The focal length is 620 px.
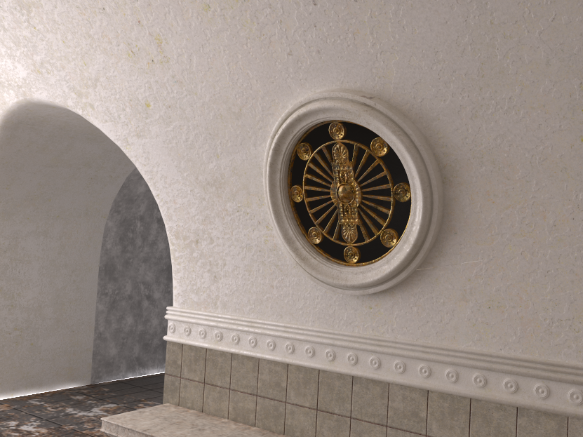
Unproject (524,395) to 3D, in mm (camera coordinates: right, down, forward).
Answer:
(1205, 914, 3184)

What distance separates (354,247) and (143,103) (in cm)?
192

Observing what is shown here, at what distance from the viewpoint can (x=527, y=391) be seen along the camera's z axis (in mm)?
3179

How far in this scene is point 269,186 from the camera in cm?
398

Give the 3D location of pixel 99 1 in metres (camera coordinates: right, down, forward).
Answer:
(-1.26, -1.42, 4.13)

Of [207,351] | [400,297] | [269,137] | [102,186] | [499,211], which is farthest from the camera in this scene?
[102,186]

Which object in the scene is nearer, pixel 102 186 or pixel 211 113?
pixel 211 113

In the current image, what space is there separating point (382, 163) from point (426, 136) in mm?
312

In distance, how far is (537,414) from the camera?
3140 mm

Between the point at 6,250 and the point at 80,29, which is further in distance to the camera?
the point at 6,250

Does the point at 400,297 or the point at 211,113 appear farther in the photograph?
the point at 211,113

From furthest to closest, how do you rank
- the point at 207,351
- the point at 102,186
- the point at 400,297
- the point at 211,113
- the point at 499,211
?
the point at 102,186 > the point at 207,351 > the point at 211,113 > the point at 400,297 > the point at 499,211

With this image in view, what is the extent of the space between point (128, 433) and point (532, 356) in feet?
8.46

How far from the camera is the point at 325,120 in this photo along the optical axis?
143 inches

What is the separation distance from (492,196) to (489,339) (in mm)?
775

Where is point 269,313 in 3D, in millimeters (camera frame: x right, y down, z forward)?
(-152, 645, 4238)

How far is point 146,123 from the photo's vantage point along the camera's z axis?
4.59 m

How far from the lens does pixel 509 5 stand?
2825 millimetres

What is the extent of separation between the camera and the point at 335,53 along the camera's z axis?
3449mm

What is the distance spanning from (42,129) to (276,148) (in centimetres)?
317

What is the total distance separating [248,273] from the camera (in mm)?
4344

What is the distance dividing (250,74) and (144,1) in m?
0.82

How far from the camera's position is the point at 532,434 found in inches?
124
